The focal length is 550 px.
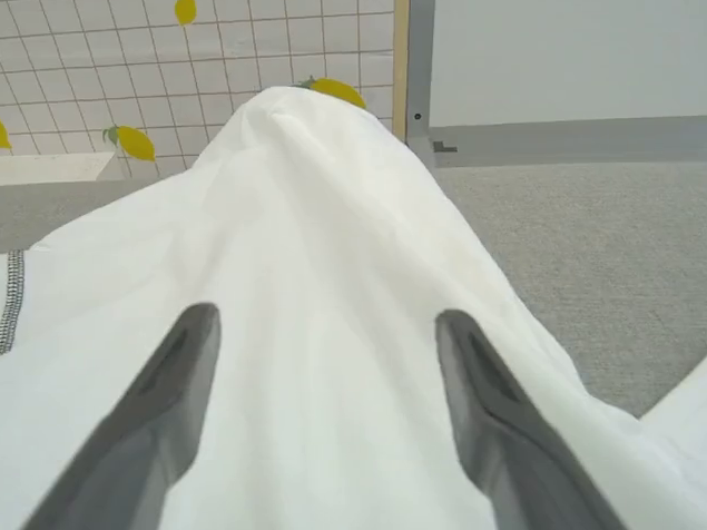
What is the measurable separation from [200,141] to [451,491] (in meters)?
0.810

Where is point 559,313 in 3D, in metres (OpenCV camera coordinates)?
(0.088, 0.021, 0.245)

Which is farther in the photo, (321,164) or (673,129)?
(673,129)

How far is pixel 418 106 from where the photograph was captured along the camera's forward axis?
1024mm

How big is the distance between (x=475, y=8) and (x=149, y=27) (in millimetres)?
527

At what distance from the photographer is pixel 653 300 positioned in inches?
9.92

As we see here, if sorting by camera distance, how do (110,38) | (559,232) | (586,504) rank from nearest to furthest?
(586,504) < (559,232) < (110,38)

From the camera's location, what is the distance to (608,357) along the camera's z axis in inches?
8.81

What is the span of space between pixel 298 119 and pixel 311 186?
0.190 feet

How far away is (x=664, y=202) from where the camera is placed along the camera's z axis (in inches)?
12.64

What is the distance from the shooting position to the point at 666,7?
0.931 m

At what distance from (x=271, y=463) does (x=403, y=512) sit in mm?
46

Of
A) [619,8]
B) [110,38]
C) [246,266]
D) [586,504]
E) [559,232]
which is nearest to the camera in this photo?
[586,504]

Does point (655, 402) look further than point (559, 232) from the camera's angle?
No

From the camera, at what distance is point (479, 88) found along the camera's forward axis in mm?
1020

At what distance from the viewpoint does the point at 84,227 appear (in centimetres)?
28.8

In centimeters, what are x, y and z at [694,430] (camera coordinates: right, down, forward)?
(11.7, 5.7, 19.6)

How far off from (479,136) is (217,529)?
1.008 metres

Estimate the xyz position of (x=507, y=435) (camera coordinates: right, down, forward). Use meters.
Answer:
(0.022, 0.024, 0.079)

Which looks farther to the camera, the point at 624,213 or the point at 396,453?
the point at 624,213

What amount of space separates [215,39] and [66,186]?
48.9cm

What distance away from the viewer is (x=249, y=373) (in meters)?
0.212

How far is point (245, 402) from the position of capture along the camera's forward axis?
204 millimetres
